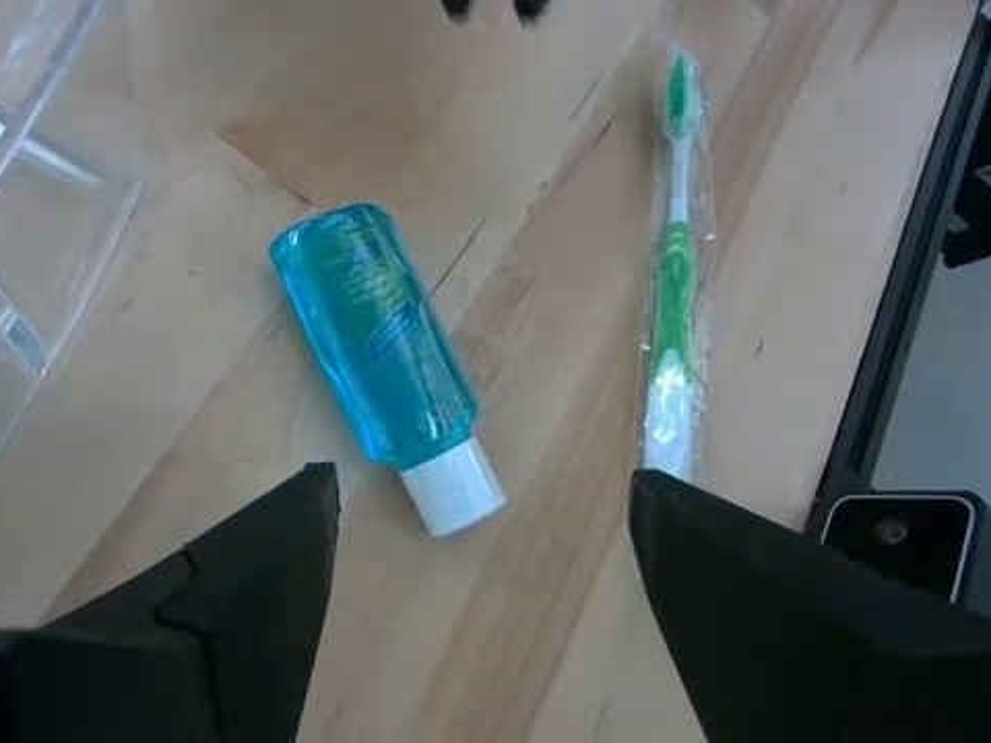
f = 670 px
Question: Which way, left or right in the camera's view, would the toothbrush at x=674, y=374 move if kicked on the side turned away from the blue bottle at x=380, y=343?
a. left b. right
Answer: a.

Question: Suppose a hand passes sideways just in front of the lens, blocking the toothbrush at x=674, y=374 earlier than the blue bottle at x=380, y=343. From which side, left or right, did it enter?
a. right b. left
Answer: a.

